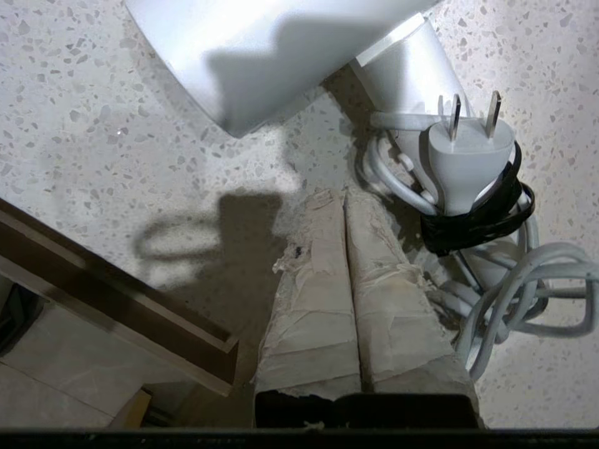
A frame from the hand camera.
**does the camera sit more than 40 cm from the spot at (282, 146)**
No

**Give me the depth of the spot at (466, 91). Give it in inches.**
I'd say 8.2 in.

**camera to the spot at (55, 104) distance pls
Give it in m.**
It's roughly 0.184 m from the lens.

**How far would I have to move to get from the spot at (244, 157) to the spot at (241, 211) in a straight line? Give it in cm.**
Close to 2.8 cm.

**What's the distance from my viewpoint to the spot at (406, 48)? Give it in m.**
Approximately 0.155 m.

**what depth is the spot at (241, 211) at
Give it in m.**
It's roughly 0.207 m from the lens.

